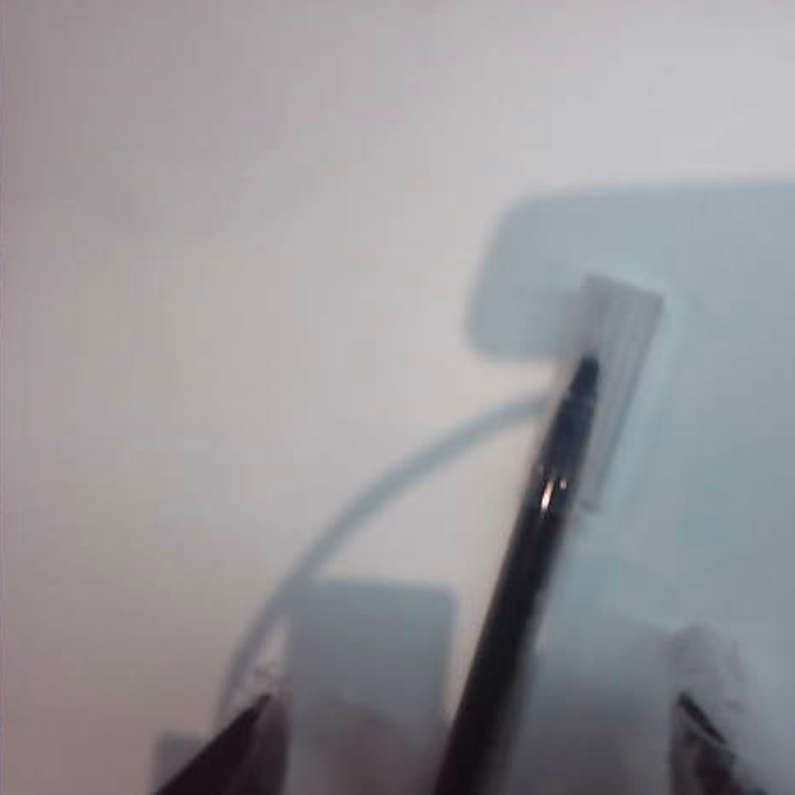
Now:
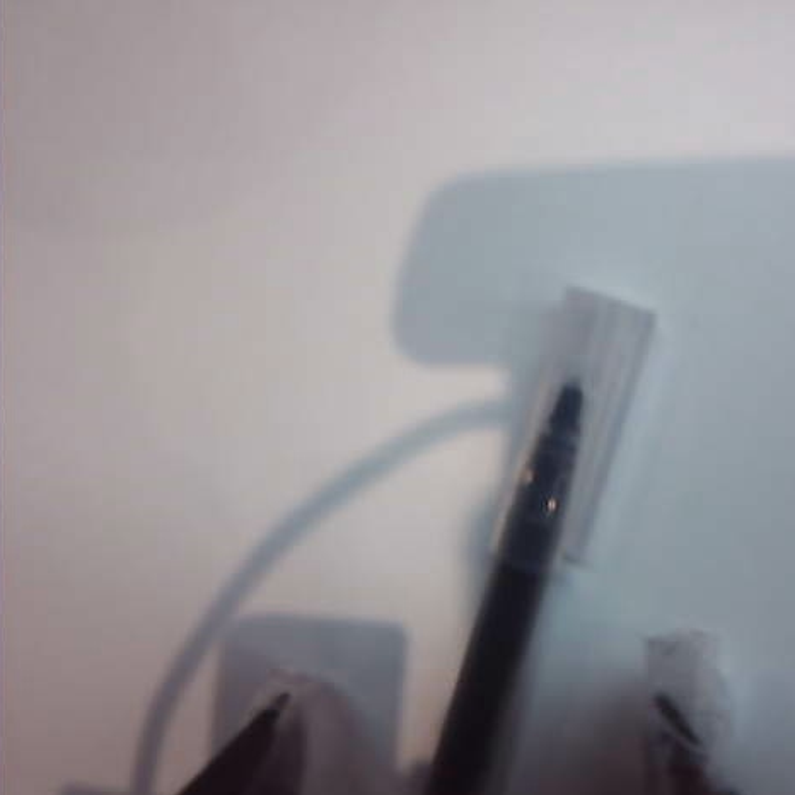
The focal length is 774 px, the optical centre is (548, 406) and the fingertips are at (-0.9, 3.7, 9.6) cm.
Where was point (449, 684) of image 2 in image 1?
[474, 643]
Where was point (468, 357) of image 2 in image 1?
[524, 347]
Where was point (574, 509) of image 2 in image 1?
[590, 463]
